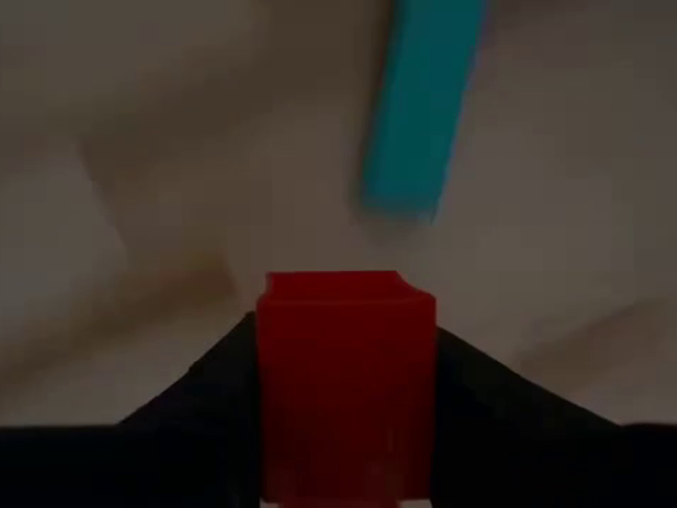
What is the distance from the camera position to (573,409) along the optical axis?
66 millimetres

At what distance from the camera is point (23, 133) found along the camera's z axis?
0.423ft

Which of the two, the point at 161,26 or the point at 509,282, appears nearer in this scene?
the point at 161,26

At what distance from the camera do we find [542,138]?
165mm

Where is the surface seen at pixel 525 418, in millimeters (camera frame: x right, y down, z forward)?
(25, 22, 62)

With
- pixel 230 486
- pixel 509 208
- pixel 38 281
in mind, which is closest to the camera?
pixel 230 486

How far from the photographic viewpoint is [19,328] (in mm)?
134

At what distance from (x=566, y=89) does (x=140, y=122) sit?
0.470 feet

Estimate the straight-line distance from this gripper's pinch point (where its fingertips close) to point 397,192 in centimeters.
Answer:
5.3

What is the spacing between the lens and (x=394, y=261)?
15.8cm

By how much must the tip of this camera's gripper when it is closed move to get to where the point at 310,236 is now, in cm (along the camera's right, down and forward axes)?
(-1.0, -2.6, 4.1)

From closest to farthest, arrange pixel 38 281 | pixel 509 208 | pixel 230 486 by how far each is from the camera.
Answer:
pixel 230 486 < pixel 38 281 < pixel 509 208

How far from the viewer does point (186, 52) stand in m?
0.137

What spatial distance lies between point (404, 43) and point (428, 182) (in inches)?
1.66

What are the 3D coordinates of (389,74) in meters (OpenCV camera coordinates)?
(0.015, -0.055, 0.142)

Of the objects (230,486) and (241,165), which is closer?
(230,486)

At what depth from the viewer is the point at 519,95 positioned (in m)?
0.161

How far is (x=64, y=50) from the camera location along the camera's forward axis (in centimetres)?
12.9

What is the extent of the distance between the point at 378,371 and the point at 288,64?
10.5 centimetres

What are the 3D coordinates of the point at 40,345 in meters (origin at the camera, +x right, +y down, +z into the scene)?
(-0.095, 0.029, 0.136)

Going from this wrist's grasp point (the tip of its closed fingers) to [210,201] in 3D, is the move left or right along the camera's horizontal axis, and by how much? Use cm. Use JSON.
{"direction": "left", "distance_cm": 4.1}

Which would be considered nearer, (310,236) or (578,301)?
(310,236)

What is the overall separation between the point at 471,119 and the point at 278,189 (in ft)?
0.229

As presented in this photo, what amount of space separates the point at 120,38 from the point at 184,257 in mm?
69

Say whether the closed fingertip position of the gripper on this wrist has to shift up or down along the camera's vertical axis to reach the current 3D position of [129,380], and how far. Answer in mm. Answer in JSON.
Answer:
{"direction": "down", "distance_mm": 21}

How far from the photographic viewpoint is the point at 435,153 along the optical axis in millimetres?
142

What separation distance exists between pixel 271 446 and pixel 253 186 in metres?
0.087
